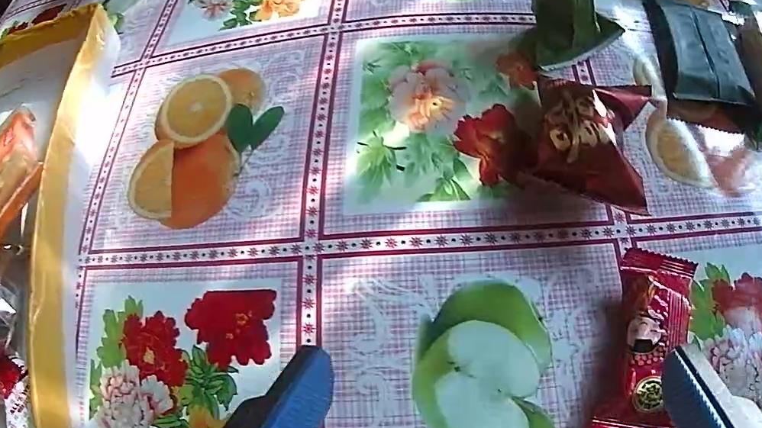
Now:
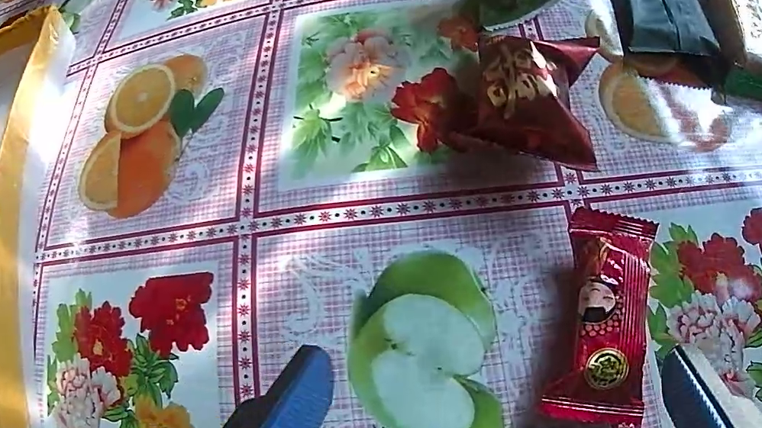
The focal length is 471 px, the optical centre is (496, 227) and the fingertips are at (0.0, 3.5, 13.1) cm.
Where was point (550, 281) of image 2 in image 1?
[600, 313]
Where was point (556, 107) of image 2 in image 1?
[614, 154]
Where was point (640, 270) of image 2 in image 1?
[682, 306]
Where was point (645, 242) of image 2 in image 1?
[685, 280]
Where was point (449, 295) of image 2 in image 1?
[508, 323]
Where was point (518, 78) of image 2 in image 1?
[581, 125]
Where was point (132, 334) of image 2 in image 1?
[187, 345]
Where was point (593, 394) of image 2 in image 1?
[637, 416]
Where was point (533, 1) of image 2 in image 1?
[586, 43]
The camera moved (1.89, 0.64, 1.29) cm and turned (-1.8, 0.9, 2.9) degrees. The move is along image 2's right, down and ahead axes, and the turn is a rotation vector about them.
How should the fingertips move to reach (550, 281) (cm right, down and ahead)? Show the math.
In image 1: (600, 313)
Lens distortion: small
Corrected for the turn = (600, 313) rotated by (1.8, -0.9, -2.9) degrees = (596, 292)
Shift in x = 596 - 550 = 46 px
Pixels from centre = 596 - 496 = 100 px
Depth = (focal length * move right - pixels from centre * move ahead) / shift = (471 * 1.89 - 100 * 1.29) / 46 = (890.19 - 129) / 46 = 761.19 / 46 = 16.5 cm
Right of the camera = (x - centre x) * depth / focal length = (550 - 496) * 16.5 / 471 = 1.9 cm
Down from the camera = (y - centre y) * depth / focal length = (281 - 227) * 16.5 / 471 = 1.9 cm
Offset = (right, down, depth) - fingertips = (1.9, 1.9, 16.5) - (0.0, 3.5, 13.1) = (1.9, -1.6, 3.4) cm
Is that point where the fingertips would close? no
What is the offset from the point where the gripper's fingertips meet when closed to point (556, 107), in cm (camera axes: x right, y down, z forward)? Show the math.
In image 1: (614, 154)
Lens distortion: small
Corrected for the turn = (614, 154) rotated by (1.8, -0.9, -2.9) degrees = (603, 133)
Shift in x = 603 - 556 = 47 px
Pixels from centre = 603 - 496 = 107 px
Depth = (focal length * move right - pixels from centre * move ahead) / shift = (471 * 1.89 - 107 * 1.29) / 47 = (890.19 - 138.03) / 47 = 752.16 / 47 = 16.0 cm
Right of the camera = (x - centre x) * depth / focal length = (556 - 496) * 16.0 / 471 = 2.0 cm
Down from the camera = (y - centre y) * depth / focal length = (107 - 227) * 16.0 / 471 = -4.1 cm
Offset = (right, down, depth) - fingertips = (2.0, -4.1, 16.0) - (0.0, 3.5, 13.1) = (2.0, -7.6, 2.9) cm
Is that point where the fingertips would close? no
